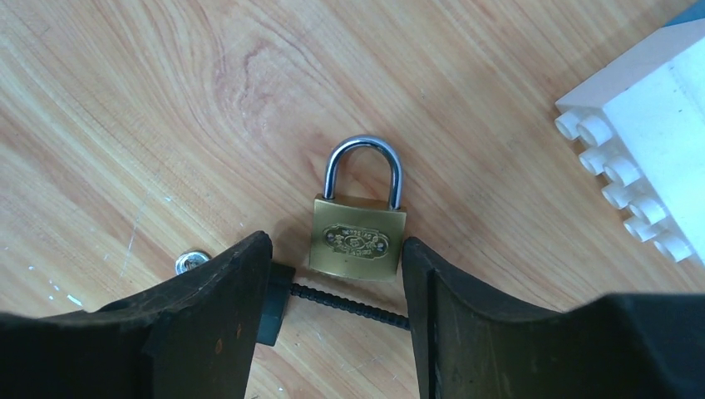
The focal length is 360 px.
Question: does the gripper need to shift right to line up with the white toy brick at x=633, y=111
(Y/N)
Answer: Y

Question: Give the lateral move that would center the gripper on the brass padlock at x=358, y=224. (Unit: inches)
Answer: 0.4 inches to the right

